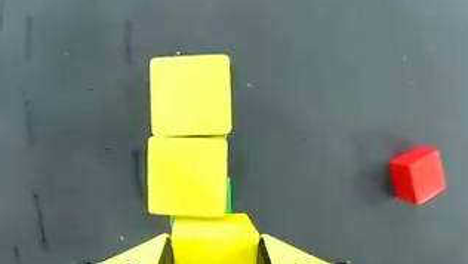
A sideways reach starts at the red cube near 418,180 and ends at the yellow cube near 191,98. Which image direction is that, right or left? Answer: Left
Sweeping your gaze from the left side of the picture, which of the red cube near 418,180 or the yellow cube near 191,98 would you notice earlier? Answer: The yellow cube
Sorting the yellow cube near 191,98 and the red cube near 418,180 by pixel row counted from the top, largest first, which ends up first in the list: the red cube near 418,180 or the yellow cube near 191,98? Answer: The red cube
